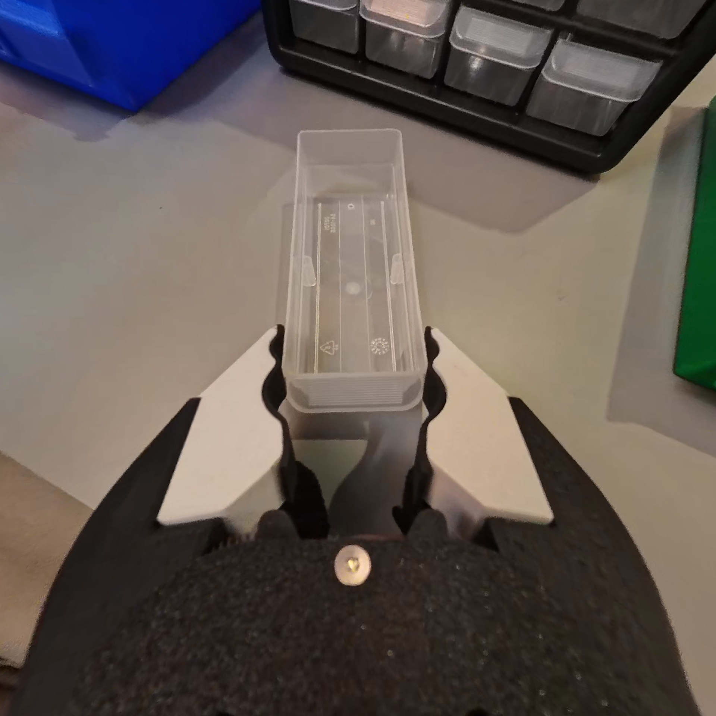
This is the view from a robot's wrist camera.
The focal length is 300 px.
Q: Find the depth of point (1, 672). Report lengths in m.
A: 0.132 m.
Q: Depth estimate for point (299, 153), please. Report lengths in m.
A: 0.171 m.
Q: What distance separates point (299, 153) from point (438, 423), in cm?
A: 17.1 cm.
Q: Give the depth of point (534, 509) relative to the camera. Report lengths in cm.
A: 6.1 cm.
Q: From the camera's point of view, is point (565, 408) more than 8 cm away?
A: Yes.
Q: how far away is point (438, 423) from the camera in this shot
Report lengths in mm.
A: 81 mm.
